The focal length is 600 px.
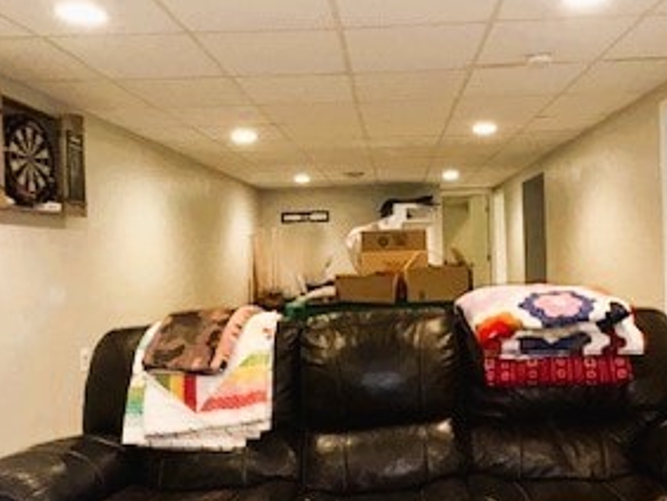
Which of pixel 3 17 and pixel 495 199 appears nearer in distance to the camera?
pixel 3 17

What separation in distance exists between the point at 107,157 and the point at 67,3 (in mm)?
2103

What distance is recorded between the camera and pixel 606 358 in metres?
1.98

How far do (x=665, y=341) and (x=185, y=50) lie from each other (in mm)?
2422

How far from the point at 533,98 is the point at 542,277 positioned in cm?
350

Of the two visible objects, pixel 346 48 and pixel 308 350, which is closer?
pixel 308 350

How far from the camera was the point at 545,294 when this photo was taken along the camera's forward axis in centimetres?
207

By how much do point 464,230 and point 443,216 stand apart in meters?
0.50

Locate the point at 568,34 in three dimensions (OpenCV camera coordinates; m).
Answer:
(1.10, -0.99, 2.67)

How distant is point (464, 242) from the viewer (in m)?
9.75

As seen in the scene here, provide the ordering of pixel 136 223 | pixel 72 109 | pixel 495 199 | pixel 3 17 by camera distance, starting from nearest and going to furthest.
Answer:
pixel 3 17
pixel 72 109
pixel 136 223
pixel 495 199

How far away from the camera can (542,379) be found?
199 centimetres

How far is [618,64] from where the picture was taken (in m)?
3.11

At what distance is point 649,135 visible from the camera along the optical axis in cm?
366

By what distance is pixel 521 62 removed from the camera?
3086 mm

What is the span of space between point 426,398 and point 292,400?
48 cm

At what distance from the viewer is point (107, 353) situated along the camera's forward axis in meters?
2.27

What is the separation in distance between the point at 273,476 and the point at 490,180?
6.64m

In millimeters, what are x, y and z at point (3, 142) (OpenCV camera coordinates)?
(-1638, -540, 3241)

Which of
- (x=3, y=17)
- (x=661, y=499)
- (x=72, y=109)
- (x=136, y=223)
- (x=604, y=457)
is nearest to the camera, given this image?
(x=661, y=499)

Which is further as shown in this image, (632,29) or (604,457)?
(632,29)

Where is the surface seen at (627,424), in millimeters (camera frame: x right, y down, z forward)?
(1034, 606, 1985)

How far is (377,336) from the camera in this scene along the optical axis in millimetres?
2148
